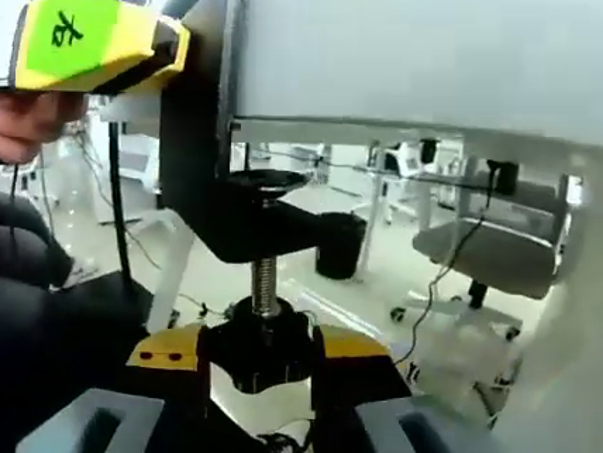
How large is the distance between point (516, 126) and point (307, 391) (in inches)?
35.27

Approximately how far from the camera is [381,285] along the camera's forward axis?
135.9 centimetres

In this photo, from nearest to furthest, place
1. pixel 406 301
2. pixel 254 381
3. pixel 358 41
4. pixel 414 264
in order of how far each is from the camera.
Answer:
pixel 358 41 < pixel 254 381 < pixel 406 301 < pixel 414 264

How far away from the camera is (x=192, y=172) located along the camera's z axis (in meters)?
0.057

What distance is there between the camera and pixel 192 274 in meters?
1.276

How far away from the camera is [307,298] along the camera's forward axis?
4.029 feet

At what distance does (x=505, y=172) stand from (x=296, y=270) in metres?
1.110

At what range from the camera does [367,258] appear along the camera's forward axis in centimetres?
141.8

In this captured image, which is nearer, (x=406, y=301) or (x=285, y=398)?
(x=285, y=398)

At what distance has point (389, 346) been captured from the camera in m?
0.960

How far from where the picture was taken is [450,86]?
21 mm

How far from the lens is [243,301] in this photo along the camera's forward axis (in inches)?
3.95

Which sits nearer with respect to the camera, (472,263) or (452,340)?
(472,263)

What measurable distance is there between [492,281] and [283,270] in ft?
3.162

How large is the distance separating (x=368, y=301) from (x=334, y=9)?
1286mm

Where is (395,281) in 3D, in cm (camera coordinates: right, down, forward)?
(46.0, 27.7, 140.1)

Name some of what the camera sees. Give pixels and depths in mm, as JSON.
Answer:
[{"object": "black clamp fixture", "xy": [210, 160], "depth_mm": 49}, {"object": "black knob", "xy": [259, 349], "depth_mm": 90}]

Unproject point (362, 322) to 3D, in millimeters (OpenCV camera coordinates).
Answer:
(240, 372, 1096)
